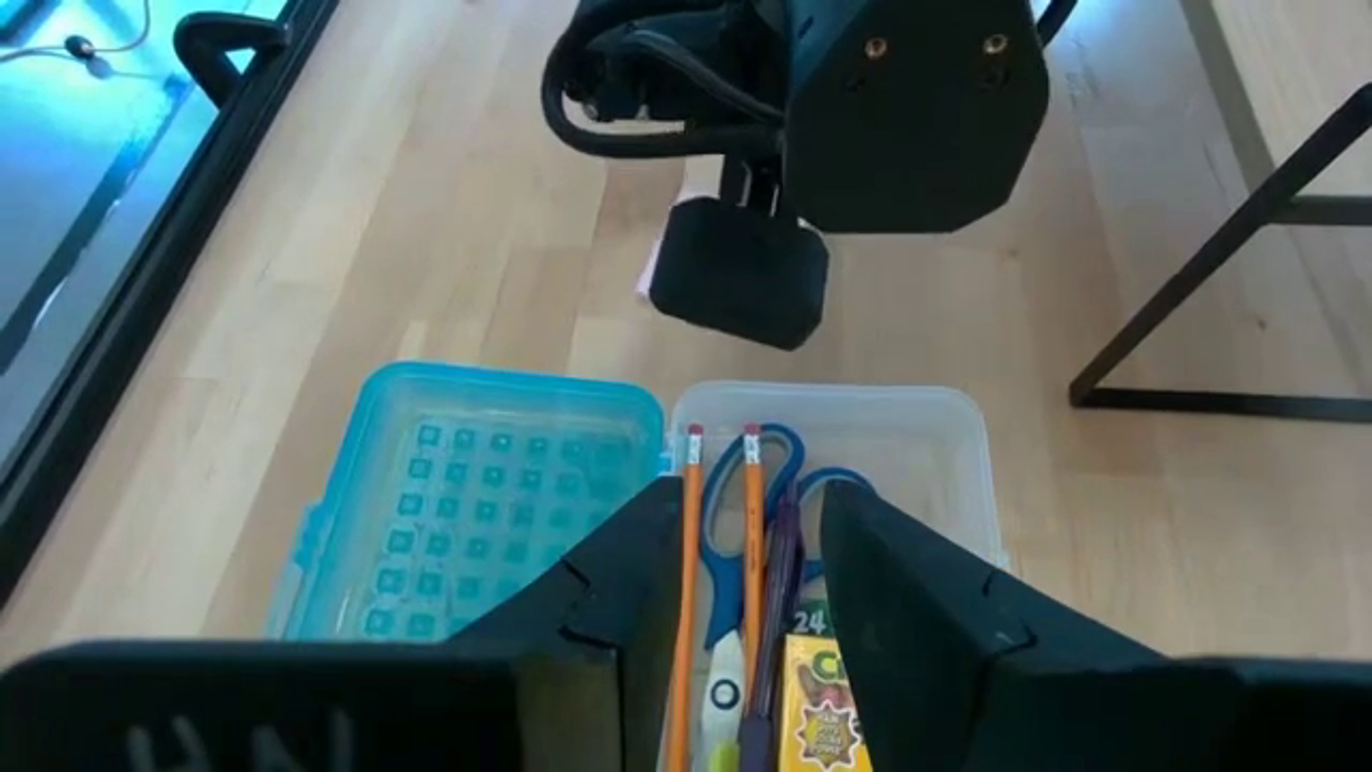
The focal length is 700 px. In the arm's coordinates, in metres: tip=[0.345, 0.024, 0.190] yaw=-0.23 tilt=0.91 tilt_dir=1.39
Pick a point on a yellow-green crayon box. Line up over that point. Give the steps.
Yellow-green crayon box: pixel (817, 708)
Going straight down, the gripper lands at: (751, 696)
Gap right in the image: about 0.023 m
Gap up in the image: about -0.006 m
Image right, in the arm's axes = (cos(yaw), sin(yaw)) = (cos(-0.23), sin(-0.23)) = (0.974, -0.228)
Image up, in the arm's axes = (-sin(yaw), cos(yaw)) = (0.228, 0.974)
Move = gap right * image right + gap up * image up = 0.023 * (0.974, -0.228) + (-0.006) * (0.228, 0.974) = (0.021, -0.011) m
Goal = tip + move = (0.345, 0.024) + (0.021, -0.011) = (0.366, 0.013) m
Length of the move = sqrt(0.021^2 + (-0.011)^2) = 0.024 m
Lined up to begin with (within 0.02 m)? 0.024 >= 0.02, so no
